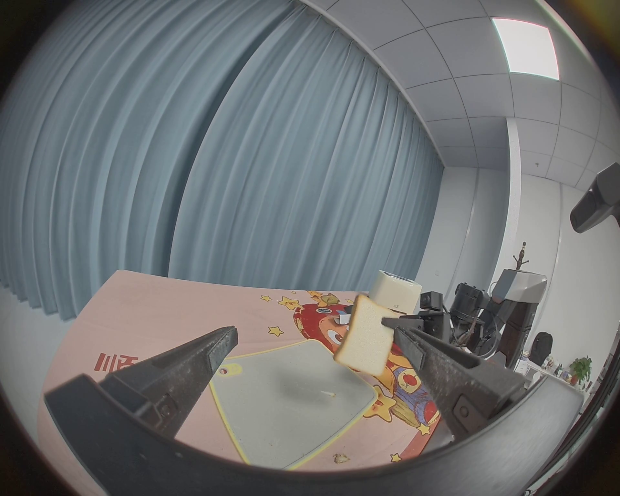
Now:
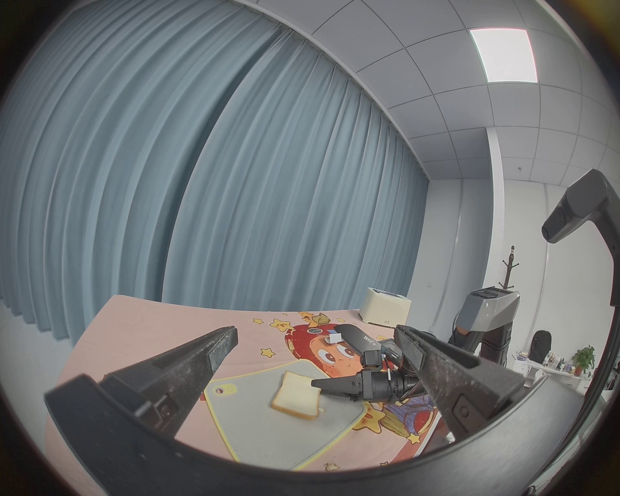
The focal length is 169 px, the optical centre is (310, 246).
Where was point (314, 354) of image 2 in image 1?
[323, 334]
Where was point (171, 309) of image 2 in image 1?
[175, 283]
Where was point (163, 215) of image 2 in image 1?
[171, 190]
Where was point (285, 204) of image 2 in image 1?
[296, 181]
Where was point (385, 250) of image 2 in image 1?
[396, 234]
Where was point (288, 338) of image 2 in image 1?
[296, 317]
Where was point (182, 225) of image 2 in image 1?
[190, 200]
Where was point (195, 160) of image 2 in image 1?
[203, 133]
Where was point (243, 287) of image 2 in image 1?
[251, 265]
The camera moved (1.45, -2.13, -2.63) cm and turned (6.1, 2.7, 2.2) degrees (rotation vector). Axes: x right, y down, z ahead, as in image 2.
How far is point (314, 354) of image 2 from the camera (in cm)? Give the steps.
Same point in image 1: (323, 334)
Lens distortion: too large to triangulate
Depth ≈ 41.4 cm
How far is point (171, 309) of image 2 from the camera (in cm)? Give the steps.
Same point in image 1: (175, 283)
Lens distortion: too large to triangulate
Depth ≈ 38.1 cm
